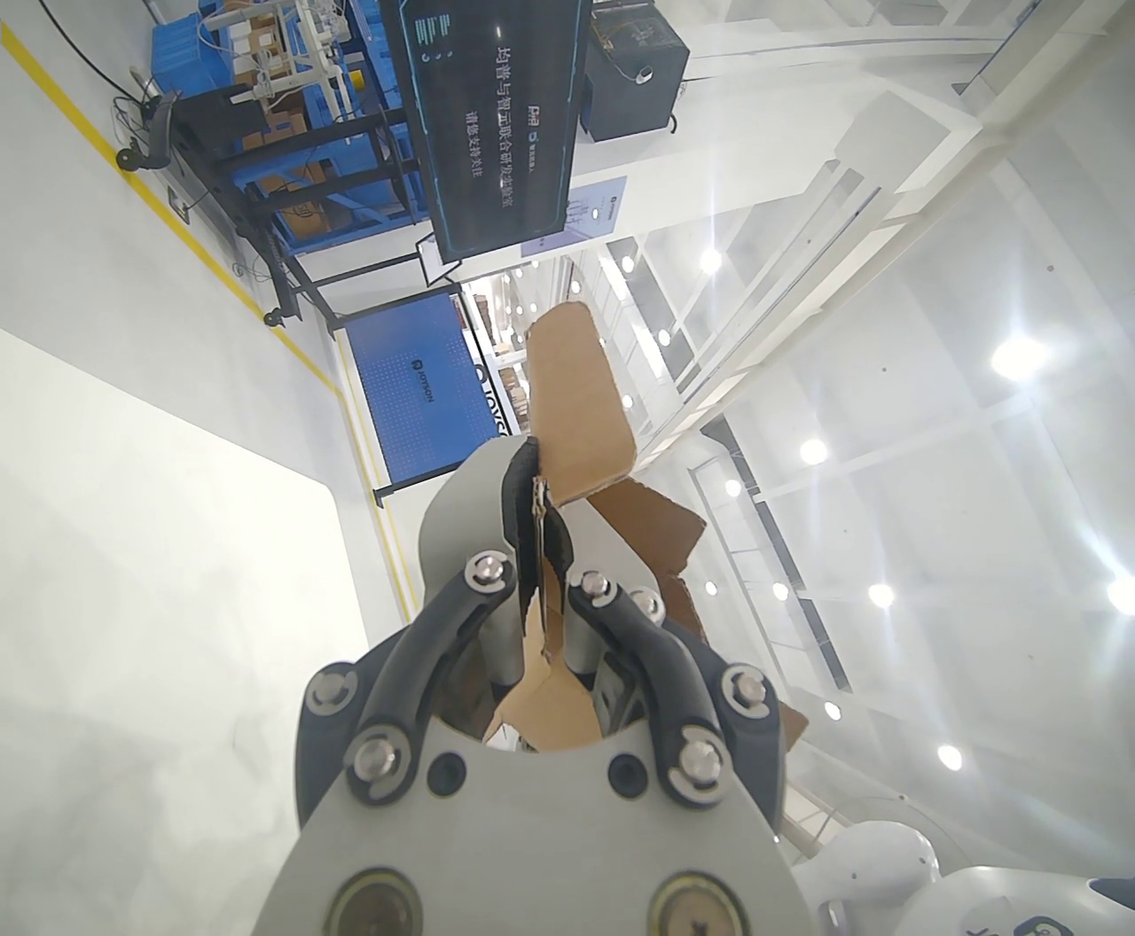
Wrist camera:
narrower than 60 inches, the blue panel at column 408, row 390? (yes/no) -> Yes
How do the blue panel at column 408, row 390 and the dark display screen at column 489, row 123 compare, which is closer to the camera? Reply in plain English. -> Weighing the blue panel at column 408, row 390 against the dark display screen at column 489, row 123 for camera distance, the nearer is the dark display screen.
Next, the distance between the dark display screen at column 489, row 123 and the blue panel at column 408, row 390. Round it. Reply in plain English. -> The Euclidean distance from the dark display screen at column 489, row 123 to the blue panel at column 408, row 390 measures 190 centimeters.
